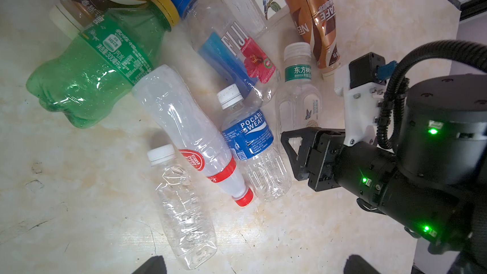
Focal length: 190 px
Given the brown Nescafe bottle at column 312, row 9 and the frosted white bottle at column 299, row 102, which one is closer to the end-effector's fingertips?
the frosted white bottle
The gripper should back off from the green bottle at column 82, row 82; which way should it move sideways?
right
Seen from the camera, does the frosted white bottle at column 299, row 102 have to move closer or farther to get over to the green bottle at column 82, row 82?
closer
